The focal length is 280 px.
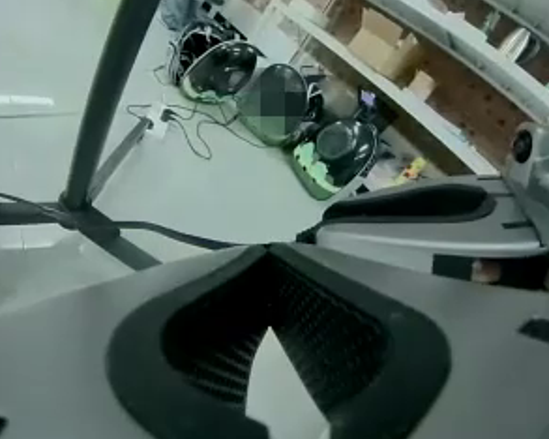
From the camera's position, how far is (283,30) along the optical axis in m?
2.121

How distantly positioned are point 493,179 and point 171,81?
145.0cm

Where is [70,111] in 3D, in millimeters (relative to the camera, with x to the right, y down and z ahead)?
(-718, -322, 802)

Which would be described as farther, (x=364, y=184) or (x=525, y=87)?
(x=364, y=184)

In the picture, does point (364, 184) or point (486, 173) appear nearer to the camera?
point (486, 173)

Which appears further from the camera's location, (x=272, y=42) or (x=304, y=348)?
(x=272, y=42)

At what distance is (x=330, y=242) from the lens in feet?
0.465

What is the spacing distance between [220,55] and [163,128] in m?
0.422

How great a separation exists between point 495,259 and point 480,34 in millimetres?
1419

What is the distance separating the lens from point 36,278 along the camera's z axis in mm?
532

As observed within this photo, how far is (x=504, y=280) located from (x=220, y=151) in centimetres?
117.4

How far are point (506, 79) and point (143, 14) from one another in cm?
170.8

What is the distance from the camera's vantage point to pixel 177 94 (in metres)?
1.237

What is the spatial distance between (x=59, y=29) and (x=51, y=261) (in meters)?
1.213

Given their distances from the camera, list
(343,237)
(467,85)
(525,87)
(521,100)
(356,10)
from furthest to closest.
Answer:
(356,10) > (467,85) > (521,100) > (525,87) > (343,237)

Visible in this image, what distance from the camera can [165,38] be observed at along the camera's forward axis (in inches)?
60.88

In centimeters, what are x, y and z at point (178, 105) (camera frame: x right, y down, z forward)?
(-45.2, -50.6, 119.9)

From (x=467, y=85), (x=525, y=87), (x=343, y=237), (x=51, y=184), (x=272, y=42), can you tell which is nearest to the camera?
(x=343, y=237)

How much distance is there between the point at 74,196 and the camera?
0.500 meters

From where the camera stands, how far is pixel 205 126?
4.028 feet

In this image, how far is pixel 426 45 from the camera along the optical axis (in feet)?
5.066

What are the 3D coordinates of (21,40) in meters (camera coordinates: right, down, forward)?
(-1.104, -0.655, 0.780)

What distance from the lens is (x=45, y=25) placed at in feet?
2.991
